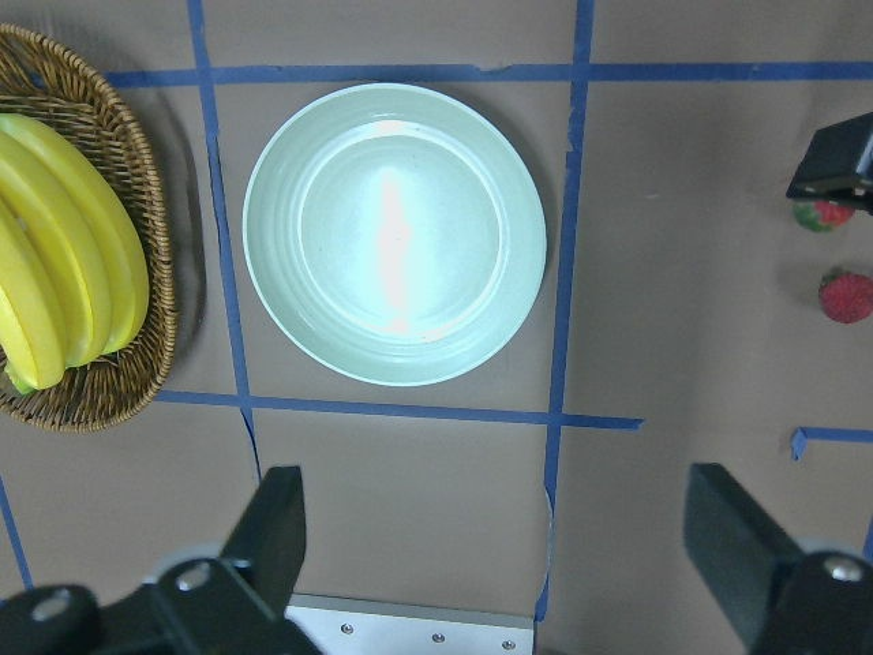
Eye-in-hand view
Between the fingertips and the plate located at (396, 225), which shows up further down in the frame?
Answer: the fingertips
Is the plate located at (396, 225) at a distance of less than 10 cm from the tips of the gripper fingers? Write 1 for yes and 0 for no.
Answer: 0
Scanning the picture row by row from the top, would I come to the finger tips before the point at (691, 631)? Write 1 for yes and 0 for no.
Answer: 1
